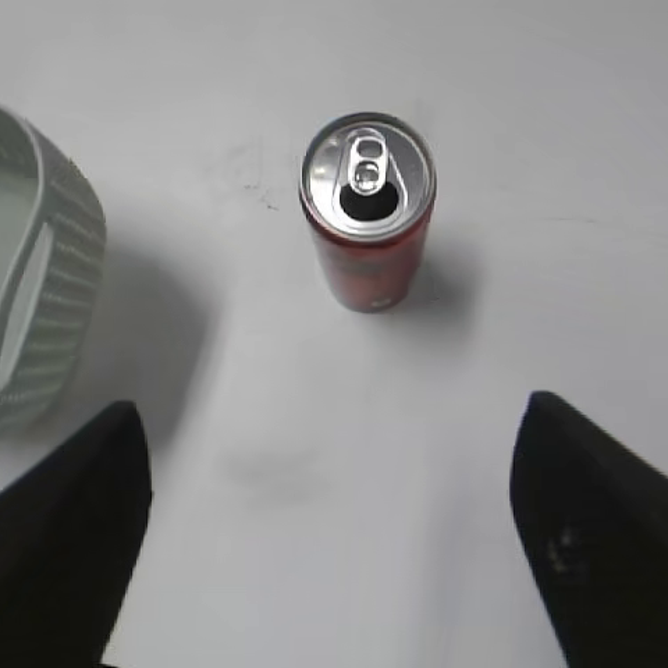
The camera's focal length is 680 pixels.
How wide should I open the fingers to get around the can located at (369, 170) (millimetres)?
51 mm.
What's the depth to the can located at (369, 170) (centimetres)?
27.4 cm.
